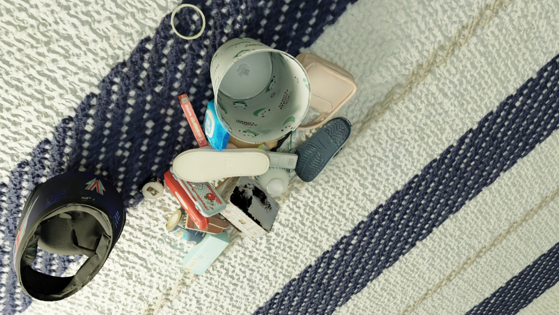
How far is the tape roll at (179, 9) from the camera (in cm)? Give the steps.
Opposite edges: (188, 3), (188, 40)
True size across the view ~ 9.3 cm
Size in pixels = 40 - 3 = 37 px
Focal length ~ 400 px
Distance from the camera = focal length * true size / size in pixels = 400 * 9.3 / 37 = 100.5 cm
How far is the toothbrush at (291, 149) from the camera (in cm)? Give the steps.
Opposite edges: (291, 130), (291, 171)
True size across the view ~ 13.1 cm
Size in pixels = 171 - 130 = 41 px
Distance from the camera = focal length * true size / size in pixels = 400 * 13.1 / 41 = 127.8 cm
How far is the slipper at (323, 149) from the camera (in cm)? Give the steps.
Opposite edges: (346, 118), (296, 174)
True size across the view ~ 23.9 cm
Size in pixels = sqrt((346 - 296)**2 + (174 - 118)**2) = 75 px
Distance from the camera = focal length * true size / size in pixels = 400 * 23.9 / 75 = 127.5 cm
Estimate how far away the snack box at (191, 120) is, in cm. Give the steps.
Opposite edges: (181, 94), (204, 146)
True size across the view ~ 15.9 cm
Size in pixels = sqrt((204 - 181)**2 + (146 - 94)**2) = 57 px
Distance from the camera = focal length * true size / size in pixels = 400 * 15.9 / 57 = 111.6 cm
